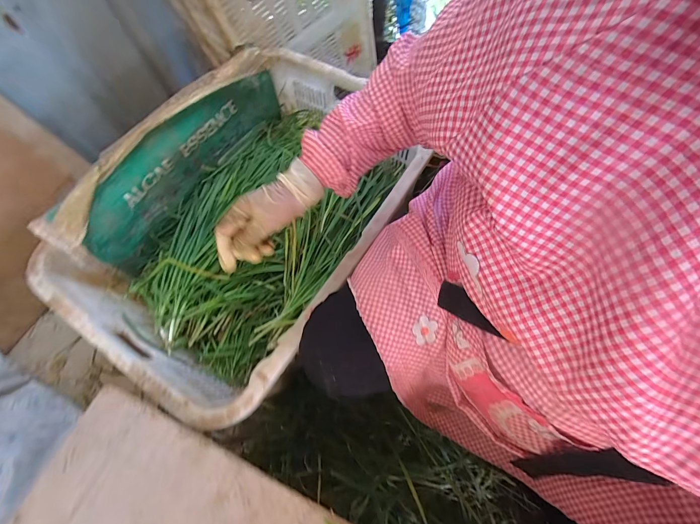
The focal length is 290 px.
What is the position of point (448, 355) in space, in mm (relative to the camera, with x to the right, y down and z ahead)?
(121, 115, 360)

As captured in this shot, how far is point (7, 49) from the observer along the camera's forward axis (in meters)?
0.672

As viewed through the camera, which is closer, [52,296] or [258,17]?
[52,296]

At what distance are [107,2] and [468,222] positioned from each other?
1104 millimetres

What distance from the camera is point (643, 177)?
137 millimetres

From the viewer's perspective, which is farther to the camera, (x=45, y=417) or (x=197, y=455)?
(x=45, y=417)

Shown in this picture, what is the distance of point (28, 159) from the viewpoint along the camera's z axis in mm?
678

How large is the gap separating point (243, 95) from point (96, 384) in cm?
79.5

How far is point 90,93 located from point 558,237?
117.5 cm

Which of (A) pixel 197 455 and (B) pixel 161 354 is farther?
(B) pixel 161 354

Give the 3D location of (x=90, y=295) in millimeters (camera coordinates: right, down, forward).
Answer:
(-465, 61, 528)

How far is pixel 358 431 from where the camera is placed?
0.576m

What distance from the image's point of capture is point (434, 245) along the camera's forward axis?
14.80 inches

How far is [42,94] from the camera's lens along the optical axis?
2.492 ft

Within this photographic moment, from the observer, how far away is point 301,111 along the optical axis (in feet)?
2.495

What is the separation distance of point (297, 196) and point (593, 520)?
0.493m

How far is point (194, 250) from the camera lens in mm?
596

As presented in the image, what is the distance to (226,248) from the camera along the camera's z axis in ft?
1.200

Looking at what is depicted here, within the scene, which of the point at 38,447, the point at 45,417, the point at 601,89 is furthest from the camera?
the point at 45,417

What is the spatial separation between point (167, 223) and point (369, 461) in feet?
2.093

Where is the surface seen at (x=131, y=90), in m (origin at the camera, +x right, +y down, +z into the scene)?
(-0.679, -0.535, 0.916)

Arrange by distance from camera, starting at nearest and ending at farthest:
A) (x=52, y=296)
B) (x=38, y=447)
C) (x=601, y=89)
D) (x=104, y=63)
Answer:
(x=601, y=89)
(x=52, y=296)
(x=38, y=447)
(x=104, y=63)

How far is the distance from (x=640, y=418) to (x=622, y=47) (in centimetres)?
18.4
